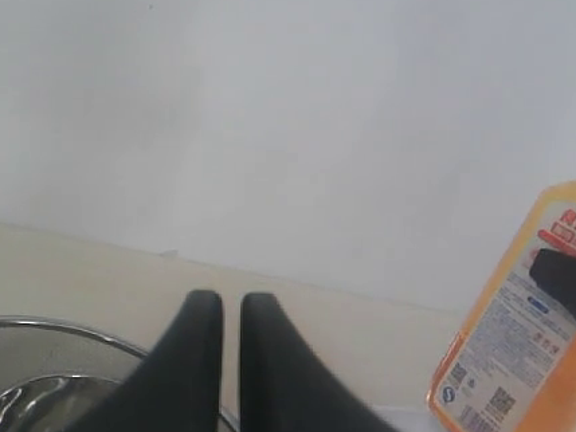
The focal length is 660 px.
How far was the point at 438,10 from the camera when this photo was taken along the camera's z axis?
2.346 feet

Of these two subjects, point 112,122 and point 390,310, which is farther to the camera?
point 390,310

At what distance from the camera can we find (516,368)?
41.7 cm

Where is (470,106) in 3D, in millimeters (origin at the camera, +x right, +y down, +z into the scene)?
(218, -132, 806)

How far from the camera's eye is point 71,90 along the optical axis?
606 mm

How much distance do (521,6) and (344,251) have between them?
354 millimetres

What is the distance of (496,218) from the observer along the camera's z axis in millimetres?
929

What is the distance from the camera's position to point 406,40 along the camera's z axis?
72.0 cm

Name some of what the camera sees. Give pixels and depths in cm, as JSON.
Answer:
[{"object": "bottle", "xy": [552, 350], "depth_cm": 40.3}]

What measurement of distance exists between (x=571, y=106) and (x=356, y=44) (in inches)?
13.21

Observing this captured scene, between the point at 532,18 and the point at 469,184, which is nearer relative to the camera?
the point at 532,18

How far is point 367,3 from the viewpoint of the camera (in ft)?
2.222

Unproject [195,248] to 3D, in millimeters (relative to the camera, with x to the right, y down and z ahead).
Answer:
(-108, 38, 764)

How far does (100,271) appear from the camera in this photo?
2.146ft

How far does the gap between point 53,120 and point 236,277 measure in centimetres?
29.1

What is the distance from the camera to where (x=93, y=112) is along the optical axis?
625 mm

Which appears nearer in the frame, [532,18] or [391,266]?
[532,18]

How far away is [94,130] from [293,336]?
1.898 feet
